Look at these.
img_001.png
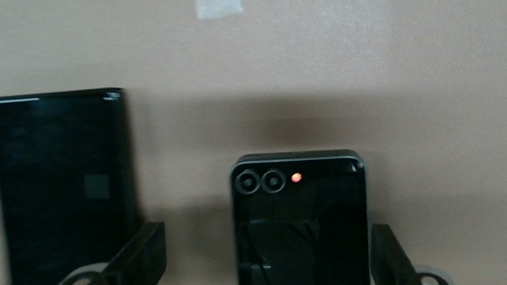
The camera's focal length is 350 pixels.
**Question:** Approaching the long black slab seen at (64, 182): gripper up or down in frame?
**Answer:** up

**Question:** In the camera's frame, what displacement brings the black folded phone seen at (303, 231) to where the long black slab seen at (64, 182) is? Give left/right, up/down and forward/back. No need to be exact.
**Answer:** left: 126 mm, up: 17 mm, forward: 23 mm

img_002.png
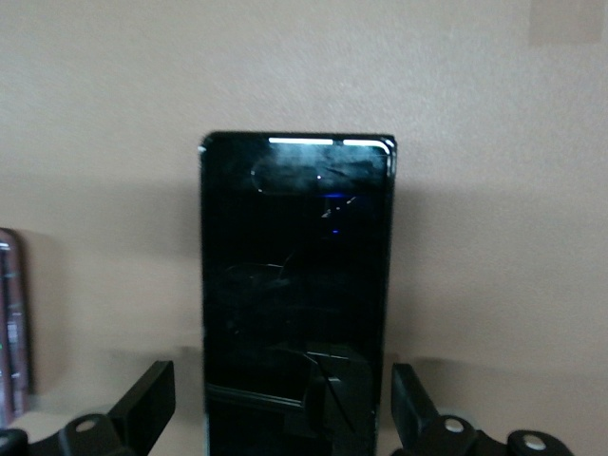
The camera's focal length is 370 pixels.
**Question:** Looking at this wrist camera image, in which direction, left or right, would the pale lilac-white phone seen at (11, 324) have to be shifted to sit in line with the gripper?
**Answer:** right

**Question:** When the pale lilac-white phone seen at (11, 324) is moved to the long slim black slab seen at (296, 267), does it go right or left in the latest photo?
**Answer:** right

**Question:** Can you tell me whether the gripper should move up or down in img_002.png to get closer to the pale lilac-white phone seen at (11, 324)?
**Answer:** up

